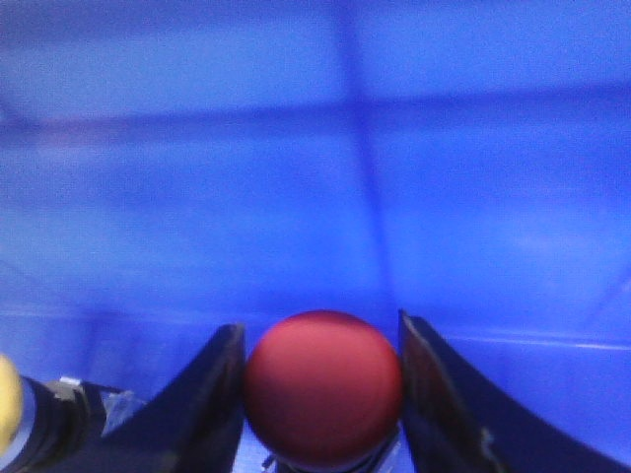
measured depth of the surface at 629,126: 91 millimeters
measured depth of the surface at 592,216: 118 millimeters
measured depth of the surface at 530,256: 138 millimeters
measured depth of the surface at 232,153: 112 millimeters
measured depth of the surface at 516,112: 91 millimeters
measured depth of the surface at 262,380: 110 millimeters
